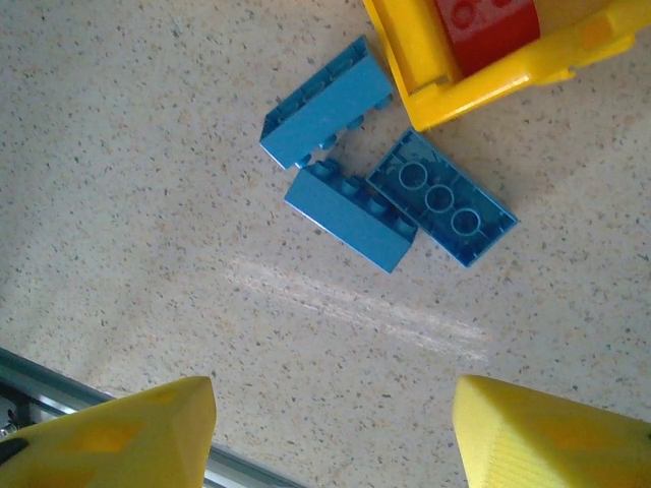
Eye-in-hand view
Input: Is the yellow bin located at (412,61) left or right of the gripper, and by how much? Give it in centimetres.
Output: 3.2 cm right, approximately.
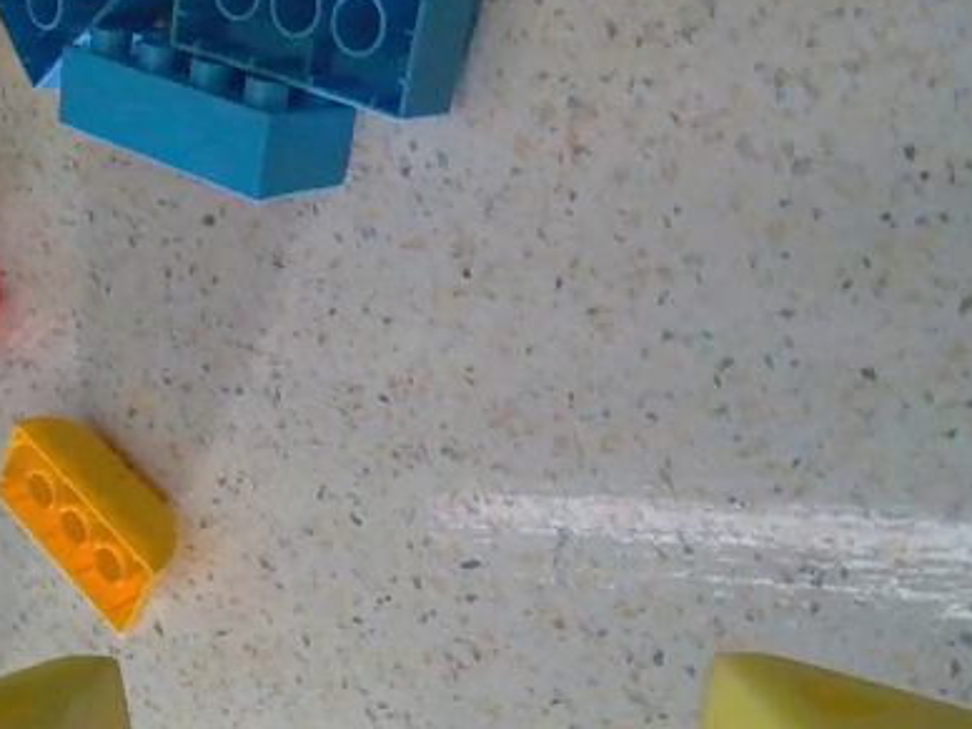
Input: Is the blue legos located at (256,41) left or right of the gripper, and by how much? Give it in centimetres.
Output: 3.2 cm left, approximately.
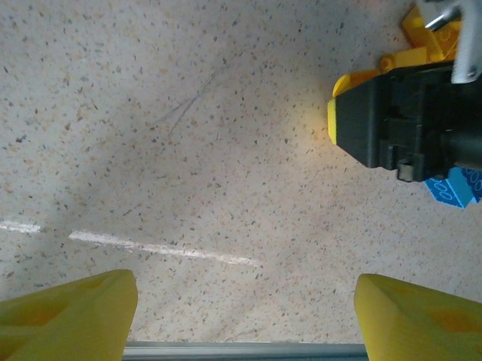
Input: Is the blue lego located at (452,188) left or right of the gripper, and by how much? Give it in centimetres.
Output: 21.2 cm right, approximately.
